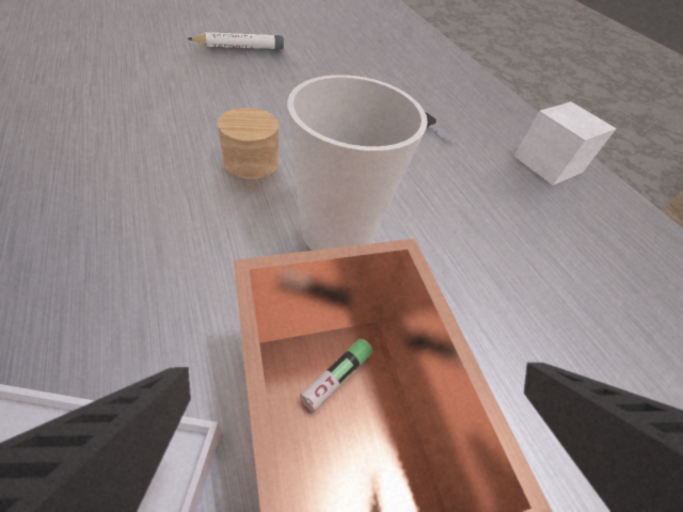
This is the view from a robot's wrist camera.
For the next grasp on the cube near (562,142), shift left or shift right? Right
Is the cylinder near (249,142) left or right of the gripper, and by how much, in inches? 2.5 inches to the left
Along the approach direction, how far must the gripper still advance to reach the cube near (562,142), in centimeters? ~22.8 centimeters
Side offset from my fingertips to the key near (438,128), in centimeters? 10.4 centimeters to the right
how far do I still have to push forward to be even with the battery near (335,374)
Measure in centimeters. ~7.9 centimeters
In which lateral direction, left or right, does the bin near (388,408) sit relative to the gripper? Right
